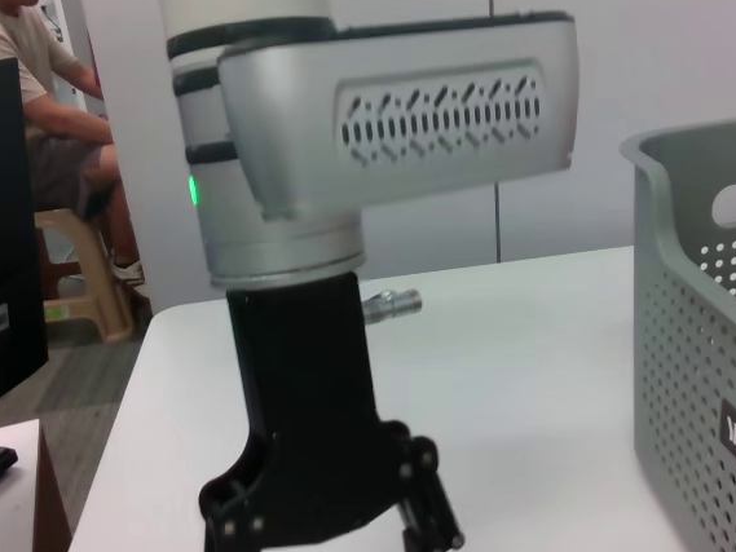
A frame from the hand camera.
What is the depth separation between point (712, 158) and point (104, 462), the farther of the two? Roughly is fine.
roughly 0.09 meters
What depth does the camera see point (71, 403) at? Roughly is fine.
roughly 2.10 meters
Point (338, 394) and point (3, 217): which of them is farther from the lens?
point (3, 217)
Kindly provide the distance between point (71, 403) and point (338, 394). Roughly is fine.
roughly 2.00 meters
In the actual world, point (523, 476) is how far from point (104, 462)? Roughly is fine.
roughly 0.28 meters
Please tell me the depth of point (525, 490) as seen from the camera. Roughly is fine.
roughly 0.46 meters
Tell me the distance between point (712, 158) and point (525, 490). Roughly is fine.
roughly 0.22 meters
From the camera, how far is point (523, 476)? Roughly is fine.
roughly 0.48 meters
